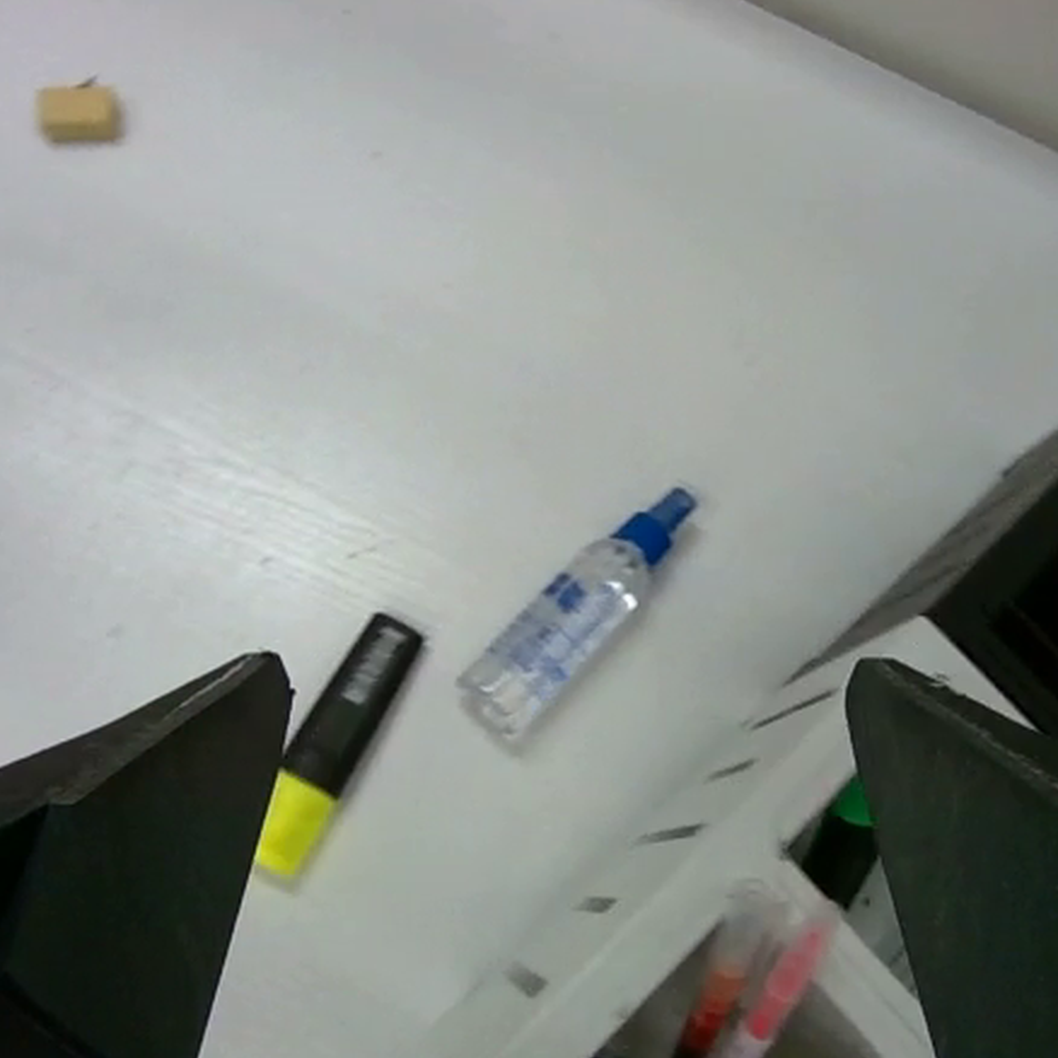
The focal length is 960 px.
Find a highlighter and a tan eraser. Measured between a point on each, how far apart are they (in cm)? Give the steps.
Highlighter: pixel (336, 733), depth: about 35.9 cm
Tan eraser: pixel (73, 112), depth: about 43.9 cm
Gap in the image plane: about 30.7 cm
Depth gap = 43.9 - 35.9 = 8.0 cm
Distance = sqrt(gap in the image plane^2 + depth gap^2) = sqrt(30.7^2 + 8.0^2) = 31.7 cm
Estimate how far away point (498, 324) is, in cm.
44.8
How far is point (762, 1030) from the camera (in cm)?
25.2
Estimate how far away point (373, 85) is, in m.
0.486
